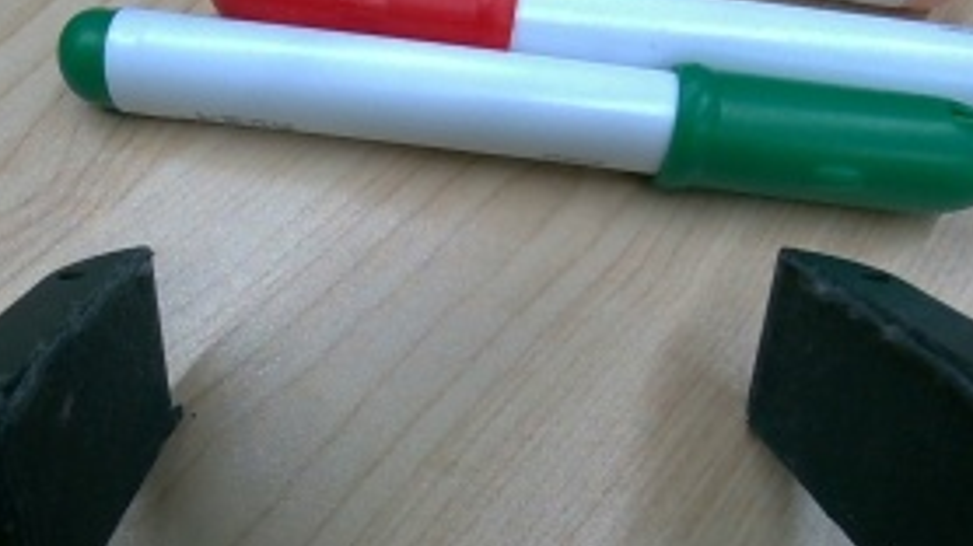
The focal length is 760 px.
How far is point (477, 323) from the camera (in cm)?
10.6
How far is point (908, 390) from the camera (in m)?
0.063
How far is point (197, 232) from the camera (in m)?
0.112
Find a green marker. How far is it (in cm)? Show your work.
Position in the image: (754, 134)
Edges: (531, 155), (541, 58)
Size in the image = √((541 - 531)² + (155 - 58)²) = 98 px
True size ≈ 1.4 cm
Distance from the camera = focal length · true size / size in the image = 760 · 1.4 / 98 = 10.9 cm
